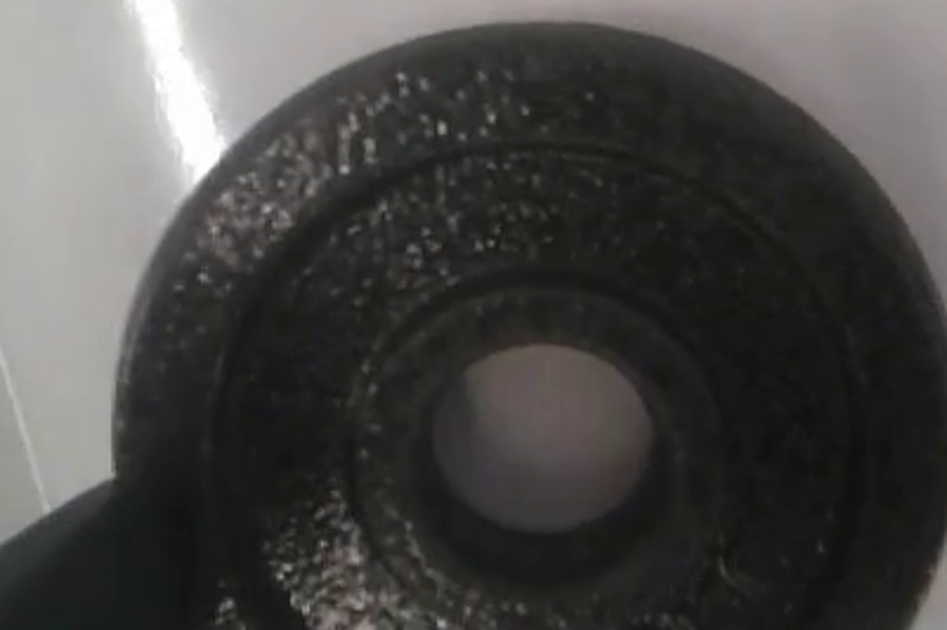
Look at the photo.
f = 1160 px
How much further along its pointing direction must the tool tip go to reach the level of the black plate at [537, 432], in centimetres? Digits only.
3.0
